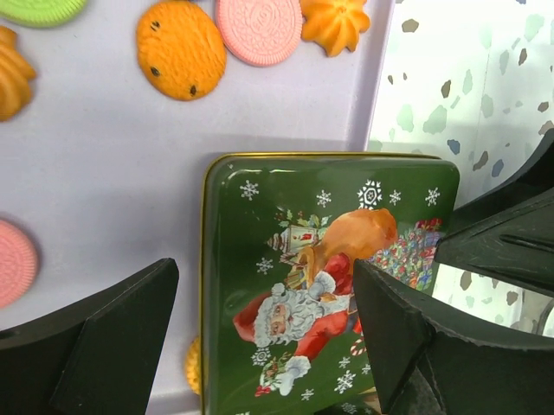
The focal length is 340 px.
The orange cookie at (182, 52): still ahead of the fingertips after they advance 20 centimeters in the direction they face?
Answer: No
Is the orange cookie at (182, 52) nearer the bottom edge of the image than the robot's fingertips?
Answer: No
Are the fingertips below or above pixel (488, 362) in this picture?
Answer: Above
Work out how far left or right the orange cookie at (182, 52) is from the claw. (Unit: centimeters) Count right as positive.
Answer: -3.8
